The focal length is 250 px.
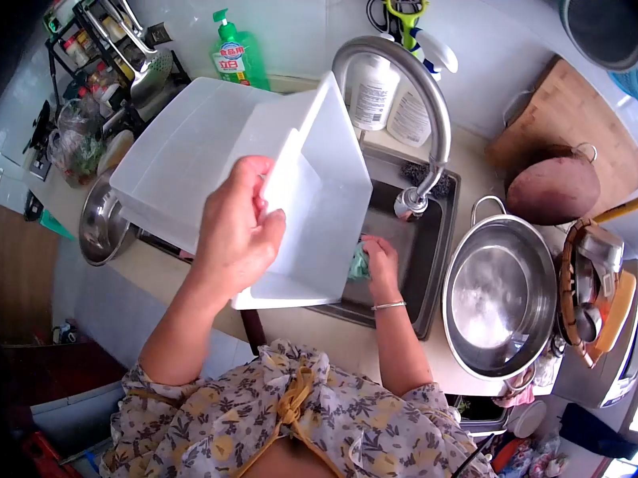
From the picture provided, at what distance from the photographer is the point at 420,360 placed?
0.326 metres

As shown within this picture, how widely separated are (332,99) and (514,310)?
534 mm

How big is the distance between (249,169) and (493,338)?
525 mm

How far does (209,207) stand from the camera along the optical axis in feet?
0.597

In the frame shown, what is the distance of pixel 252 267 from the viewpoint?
0.601 ft

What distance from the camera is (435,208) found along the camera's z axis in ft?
2.247

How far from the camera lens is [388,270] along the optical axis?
40.2 centimetres

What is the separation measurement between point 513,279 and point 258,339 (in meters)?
0.541

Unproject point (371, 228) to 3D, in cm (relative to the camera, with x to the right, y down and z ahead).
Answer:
(14.9, -3.1, 68.0)

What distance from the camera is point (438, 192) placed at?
514mm

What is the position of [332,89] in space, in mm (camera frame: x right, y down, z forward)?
(13, -183, 258)

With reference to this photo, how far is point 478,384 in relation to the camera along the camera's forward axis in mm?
398

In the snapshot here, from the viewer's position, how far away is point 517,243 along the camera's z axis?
38.5 centimetres

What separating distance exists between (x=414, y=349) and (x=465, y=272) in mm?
201

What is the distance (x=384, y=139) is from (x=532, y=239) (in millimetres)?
405

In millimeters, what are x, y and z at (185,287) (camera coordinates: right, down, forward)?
(-115, 41, 185)

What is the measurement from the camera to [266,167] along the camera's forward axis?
0.212 metres
